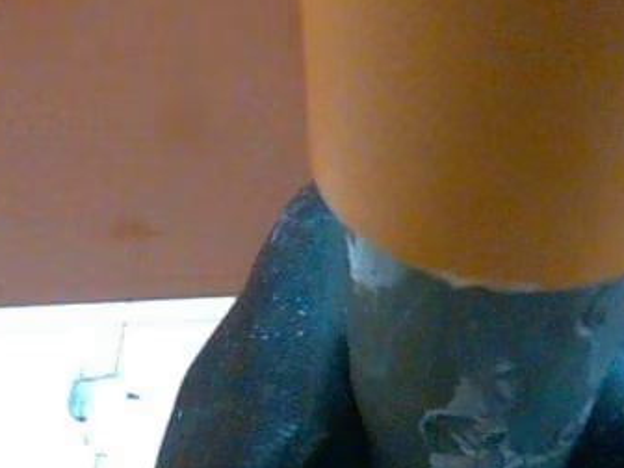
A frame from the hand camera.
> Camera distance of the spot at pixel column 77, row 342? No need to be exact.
104 centimetres
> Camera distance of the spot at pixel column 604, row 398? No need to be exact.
6 centimetres
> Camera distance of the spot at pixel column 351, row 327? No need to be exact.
6 centimetres
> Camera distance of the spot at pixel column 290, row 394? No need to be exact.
6 centimetres
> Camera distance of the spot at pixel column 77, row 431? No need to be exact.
95 centimetres
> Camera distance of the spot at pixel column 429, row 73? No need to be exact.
5 centimetres
